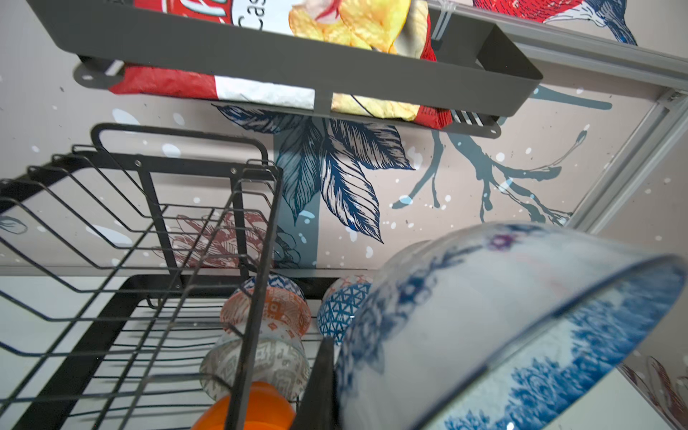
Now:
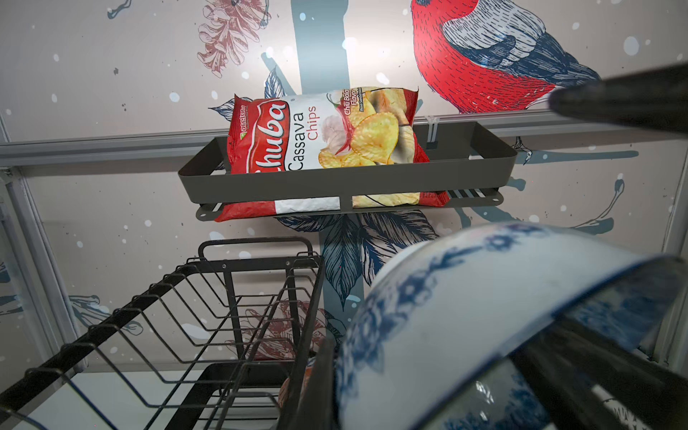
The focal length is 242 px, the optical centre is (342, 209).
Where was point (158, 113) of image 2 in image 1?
out of view
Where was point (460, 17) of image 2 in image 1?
out of view
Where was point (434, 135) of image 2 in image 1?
[442, 29]
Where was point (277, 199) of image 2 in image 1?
[219, 75]
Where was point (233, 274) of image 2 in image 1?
[154, 175]
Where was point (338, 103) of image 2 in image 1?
out of view
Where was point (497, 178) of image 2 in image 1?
[510, 105]
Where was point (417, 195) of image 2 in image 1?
[416, 108]
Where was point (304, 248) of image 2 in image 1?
[257, 155]
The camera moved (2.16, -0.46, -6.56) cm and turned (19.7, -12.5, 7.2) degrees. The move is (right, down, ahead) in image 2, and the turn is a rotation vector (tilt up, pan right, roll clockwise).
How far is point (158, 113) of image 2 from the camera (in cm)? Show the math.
Same point in image 1: out of view, so can't triangulate
Depth by eye ≈ 42.7 cm
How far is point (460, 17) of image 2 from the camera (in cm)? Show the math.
Same point in image 1: out of view, so can't triangulate
Depth by eye ≈ 39.0 cm
